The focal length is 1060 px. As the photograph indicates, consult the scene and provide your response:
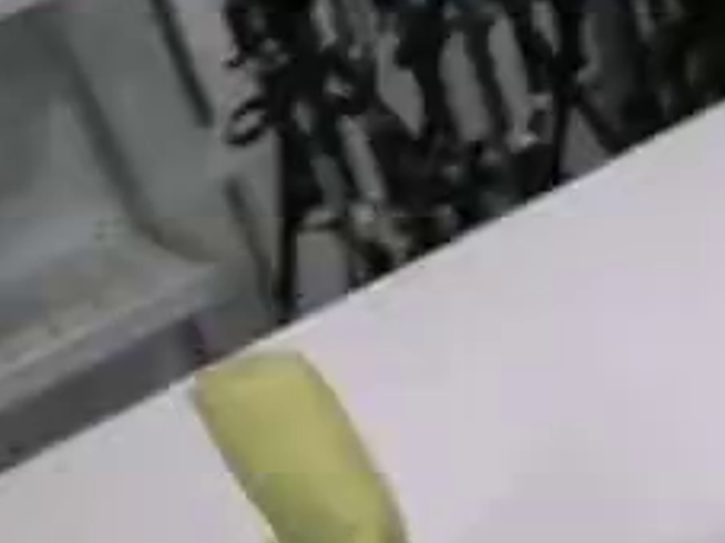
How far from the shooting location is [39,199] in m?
1.435

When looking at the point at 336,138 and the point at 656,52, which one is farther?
the point at 656,52

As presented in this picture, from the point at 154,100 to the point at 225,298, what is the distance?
225 mm

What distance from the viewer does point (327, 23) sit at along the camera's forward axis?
1294 millimetres

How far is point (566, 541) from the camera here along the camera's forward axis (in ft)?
1.330

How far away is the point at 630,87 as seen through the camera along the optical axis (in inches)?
65.97

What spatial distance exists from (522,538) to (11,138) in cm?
116.5

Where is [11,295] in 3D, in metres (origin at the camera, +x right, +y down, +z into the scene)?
(-0.467, 0.032, 1.374)

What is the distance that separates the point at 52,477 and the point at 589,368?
1.079ft

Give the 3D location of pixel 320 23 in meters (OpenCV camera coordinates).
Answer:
(-0.054, -0.300, 1.315)

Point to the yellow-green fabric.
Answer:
[305, 477]

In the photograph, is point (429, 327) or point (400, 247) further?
point (400, 247)

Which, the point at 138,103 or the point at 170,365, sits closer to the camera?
the point at 138,103

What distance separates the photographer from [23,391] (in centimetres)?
109.3

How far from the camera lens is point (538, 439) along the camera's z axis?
0.485m

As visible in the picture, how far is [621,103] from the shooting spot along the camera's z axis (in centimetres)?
171.0

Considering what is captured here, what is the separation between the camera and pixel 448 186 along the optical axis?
141.9 centimetres

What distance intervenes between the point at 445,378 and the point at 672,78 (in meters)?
1.074
